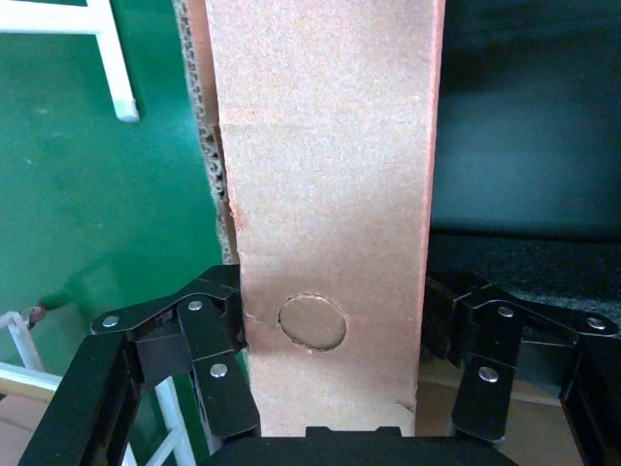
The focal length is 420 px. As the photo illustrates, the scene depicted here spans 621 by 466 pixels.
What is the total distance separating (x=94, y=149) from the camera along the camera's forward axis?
3.769 feet

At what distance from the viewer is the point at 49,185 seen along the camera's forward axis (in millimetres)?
1280

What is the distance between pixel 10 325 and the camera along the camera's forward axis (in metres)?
1.592

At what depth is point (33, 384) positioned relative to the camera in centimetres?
119.5

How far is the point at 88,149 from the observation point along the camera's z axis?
115.9 centimetres

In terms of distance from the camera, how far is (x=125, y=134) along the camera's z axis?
108.8cm
